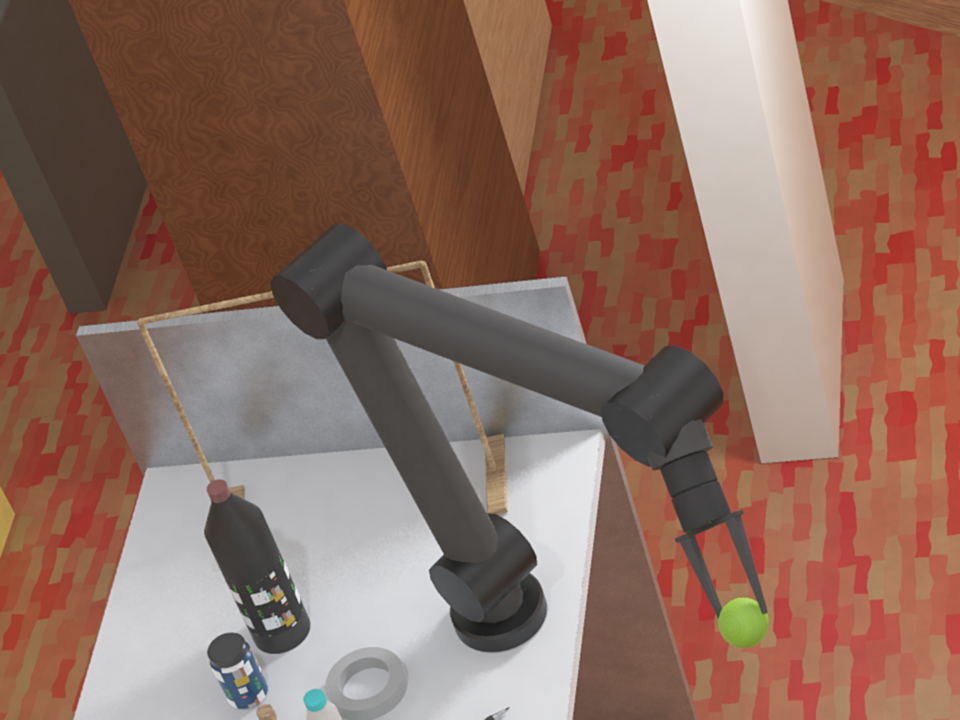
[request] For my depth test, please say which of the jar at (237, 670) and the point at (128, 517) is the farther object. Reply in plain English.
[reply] Measured from the camera, the farther of the jar at (237, 670) and the point at (128, 517) is the point at (128, 517).
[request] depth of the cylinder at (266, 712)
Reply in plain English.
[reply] The cylinder at (266, 712) lies at roughly 3.61 m from the camera.
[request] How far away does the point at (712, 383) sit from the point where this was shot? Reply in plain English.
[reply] The depth of the point at (712, 383) is 3.15 m.
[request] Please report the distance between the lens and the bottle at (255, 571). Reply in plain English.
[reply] The camera sees the bottle at (255, 571) at a depth of 3.60 m.
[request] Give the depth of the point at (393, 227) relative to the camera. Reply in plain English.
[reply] The point at (393, 227) lies at roughly 4.57 m from the camera.
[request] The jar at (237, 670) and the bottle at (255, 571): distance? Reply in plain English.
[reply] The direct distance between the jar at (237, 670) and the bottle at (255, 571) works out to 0.14 m.
